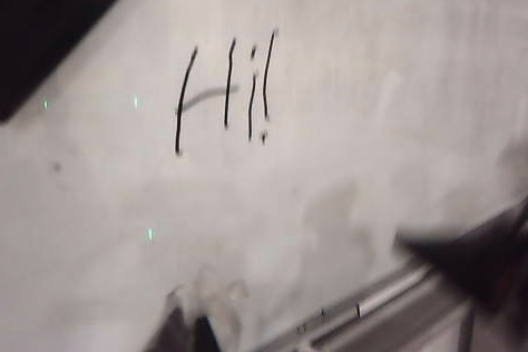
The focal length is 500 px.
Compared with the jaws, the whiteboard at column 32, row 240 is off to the left.
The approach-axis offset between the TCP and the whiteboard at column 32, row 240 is 7 inches.
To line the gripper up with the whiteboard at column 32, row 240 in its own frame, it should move 5 inches to the left and 6 inches down.
